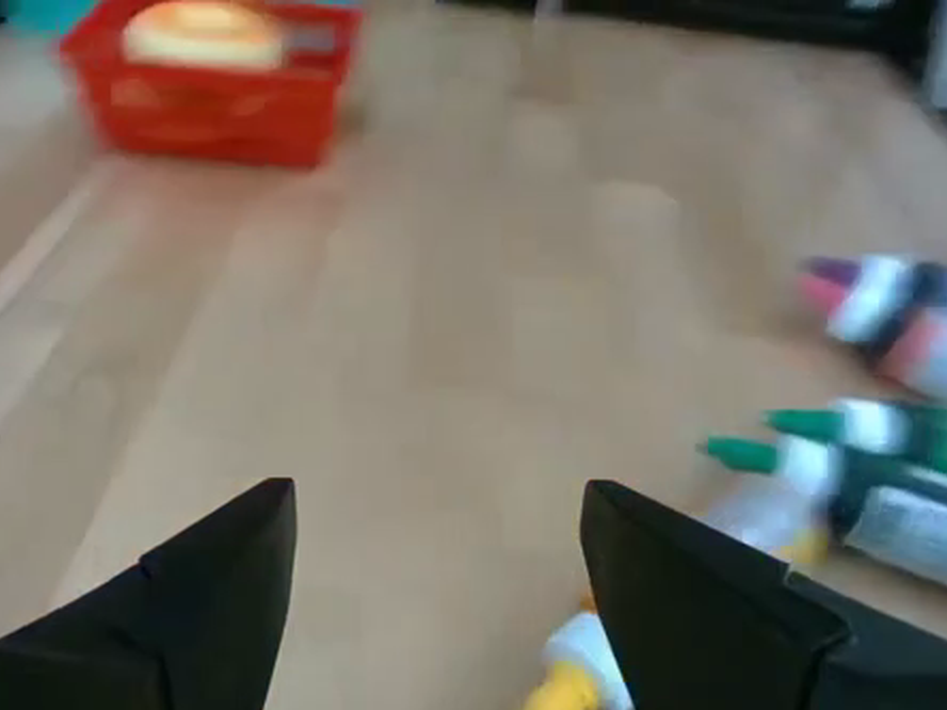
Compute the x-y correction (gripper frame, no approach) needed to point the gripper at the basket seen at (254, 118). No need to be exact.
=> Go 8 centimetres left and 7 centimetres up.
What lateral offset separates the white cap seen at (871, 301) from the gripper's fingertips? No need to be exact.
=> Just about 22 centimetres right.
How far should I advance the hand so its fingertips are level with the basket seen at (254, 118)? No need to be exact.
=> Still 30 centimetres.
